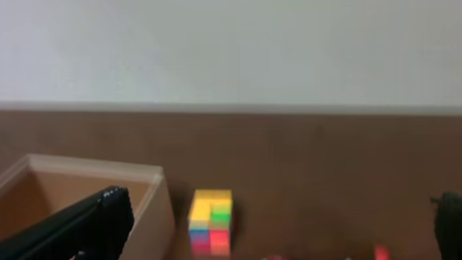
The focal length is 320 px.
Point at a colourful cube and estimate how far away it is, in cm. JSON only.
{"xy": [209, 213], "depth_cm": 40.4}
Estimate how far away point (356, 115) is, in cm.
70.1
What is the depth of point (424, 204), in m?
0.487
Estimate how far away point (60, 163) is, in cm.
41.0
